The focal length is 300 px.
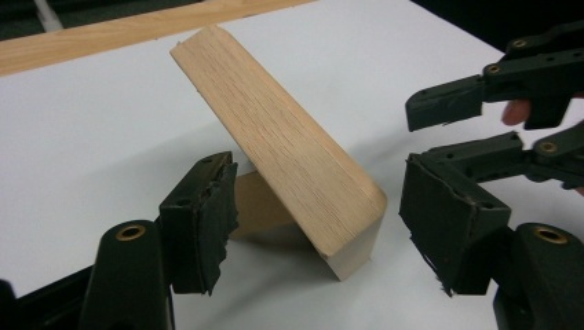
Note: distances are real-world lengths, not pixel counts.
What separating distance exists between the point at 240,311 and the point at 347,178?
0.411ft

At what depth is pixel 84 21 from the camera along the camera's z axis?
1.43 metres

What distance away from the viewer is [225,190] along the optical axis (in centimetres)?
9.0

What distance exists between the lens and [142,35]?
0.37m

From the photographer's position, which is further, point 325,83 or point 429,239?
point 325,83

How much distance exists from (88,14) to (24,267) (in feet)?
5.73

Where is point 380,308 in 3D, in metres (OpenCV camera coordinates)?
(0.057, 0.092, 0.190)

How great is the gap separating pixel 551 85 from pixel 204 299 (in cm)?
22.0

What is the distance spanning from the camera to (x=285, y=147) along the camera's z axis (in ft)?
0.35

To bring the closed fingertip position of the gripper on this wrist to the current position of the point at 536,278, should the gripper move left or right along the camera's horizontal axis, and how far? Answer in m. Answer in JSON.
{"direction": "right", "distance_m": 0.034}

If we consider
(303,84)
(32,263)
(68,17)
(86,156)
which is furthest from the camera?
(68,17)

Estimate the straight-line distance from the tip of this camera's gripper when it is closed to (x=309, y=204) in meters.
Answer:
0.02

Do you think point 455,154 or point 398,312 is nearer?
point 455,154

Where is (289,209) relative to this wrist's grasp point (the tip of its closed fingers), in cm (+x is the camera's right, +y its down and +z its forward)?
(-1.0, 0.7, -1.7)

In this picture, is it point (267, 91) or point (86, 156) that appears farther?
point (86, 156)

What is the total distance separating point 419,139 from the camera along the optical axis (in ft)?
0.96

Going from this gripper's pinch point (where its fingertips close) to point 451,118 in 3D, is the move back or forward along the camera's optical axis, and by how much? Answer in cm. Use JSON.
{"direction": "forward", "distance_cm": 5.2}

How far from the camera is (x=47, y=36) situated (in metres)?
0.34

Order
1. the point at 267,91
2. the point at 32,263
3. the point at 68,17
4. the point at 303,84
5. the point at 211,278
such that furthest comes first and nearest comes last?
the point at 68,17 → the point at 303,84 → the point at 32,263 → the point at 267,91 → the point at 211,278

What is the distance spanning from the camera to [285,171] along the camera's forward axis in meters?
0.10

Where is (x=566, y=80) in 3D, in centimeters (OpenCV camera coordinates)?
(13.2, -4.1, 14.3)

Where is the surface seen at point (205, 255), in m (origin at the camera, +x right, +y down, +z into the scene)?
(-0.022, 0.023, 0.075)

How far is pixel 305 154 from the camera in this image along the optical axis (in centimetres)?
10.5

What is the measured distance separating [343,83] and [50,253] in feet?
0.96

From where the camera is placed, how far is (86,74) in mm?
284

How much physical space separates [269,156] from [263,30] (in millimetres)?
320

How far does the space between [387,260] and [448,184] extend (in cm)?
14.9
